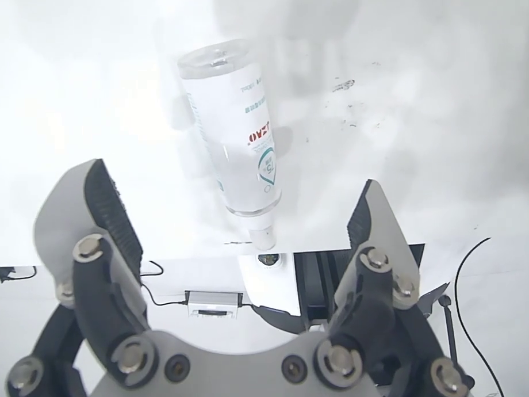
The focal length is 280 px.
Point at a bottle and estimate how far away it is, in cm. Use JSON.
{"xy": [221, 76], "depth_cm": 12.1}
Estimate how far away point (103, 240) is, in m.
0.088
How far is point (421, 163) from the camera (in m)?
0.190
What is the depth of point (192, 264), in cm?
124.2
